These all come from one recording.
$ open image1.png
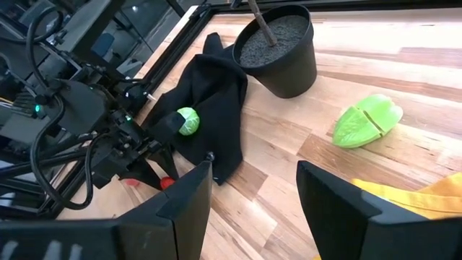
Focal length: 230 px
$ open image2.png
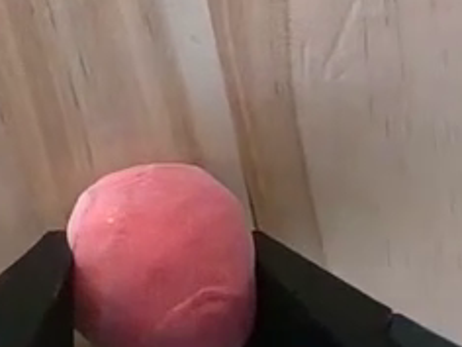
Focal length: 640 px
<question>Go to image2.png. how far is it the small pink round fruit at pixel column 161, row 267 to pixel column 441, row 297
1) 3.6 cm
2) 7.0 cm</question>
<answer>2) 7.0 cm</answer>
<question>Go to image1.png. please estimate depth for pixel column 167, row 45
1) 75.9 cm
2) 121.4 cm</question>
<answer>1) 75.9 cm</answer>
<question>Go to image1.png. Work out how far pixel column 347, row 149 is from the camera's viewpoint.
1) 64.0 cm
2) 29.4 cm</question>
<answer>2) 29.4 cm</answer>
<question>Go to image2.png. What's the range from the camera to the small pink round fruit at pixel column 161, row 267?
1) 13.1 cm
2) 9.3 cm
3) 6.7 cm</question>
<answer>2) 9.3 cm</answer>
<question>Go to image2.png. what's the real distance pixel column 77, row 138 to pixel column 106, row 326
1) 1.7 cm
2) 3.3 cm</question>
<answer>2) 3.3 cm</answer>
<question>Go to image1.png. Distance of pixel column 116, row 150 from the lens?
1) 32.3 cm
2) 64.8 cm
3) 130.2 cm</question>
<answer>1) 32.3 cm</answer>
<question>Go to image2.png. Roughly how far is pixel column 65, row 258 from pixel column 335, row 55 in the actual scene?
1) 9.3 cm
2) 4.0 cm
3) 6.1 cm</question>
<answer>3) 6.1 cm</answer>
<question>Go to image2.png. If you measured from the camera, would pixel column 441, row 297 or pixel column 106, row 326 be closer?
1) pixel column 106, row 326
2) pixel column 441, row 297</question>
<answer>1) pixel column 106, row 326</answer>
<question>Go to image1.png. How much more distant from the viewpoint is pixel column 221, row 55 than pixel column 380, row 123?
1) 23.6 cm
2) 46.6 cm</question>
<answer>1) 23.6 cm</answer>
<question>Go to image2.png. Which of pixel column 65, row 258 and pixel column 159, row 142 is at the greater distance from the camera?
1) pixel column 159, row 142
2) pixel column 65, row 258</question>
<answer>1) pixel column 159, row 142</answer>
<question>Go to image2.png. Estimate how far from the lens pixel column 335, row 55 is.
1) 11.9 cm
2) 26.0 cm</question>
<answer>1) 11.9 cm</answer>
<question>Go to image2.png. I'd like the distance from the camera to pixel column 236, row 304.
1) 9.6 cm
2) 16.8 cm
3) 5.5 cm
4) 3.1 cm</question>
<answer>1) 9.6 cm</answer>
